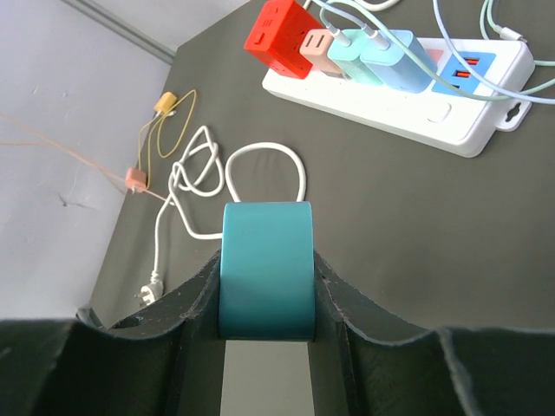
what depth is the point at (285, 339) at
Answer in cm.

11.0 cm

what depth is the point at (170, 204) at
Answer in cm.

63.5 cm

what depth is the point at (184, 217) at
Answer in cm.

55.0 cm

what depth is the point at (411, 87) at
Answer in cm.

26.7 cm

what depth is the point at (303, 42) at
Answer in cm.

36.4 cm

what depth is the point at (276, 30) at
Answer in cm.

34.9 cm

